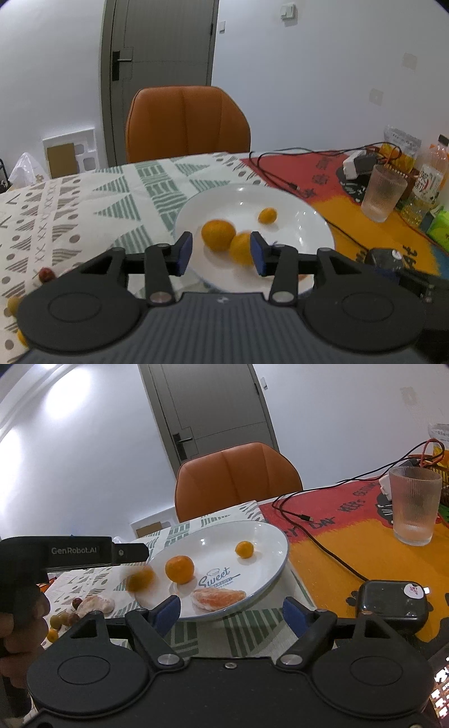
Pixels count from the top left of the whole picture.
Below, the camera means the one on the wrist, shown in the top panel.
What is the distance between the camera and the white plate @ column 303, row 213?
Roughly 29.5 centimeters from the viewpoint.
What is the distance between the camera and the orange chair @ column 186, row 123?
Roughly 73.7 centimeters from the viewpoint.
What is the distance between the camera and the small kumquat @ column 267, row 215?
Roughly 28.7 centimeters from the viewpoint.
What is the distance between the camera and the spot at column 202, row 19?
Roughly 126.4 centimeters from the viewpoint.
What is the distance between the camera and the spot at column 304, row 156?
Roughly 59.5 centimeters from the viewpoint.
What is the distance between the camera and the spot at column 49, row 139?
Roughly 113.3 centimeters from the viewpoint.
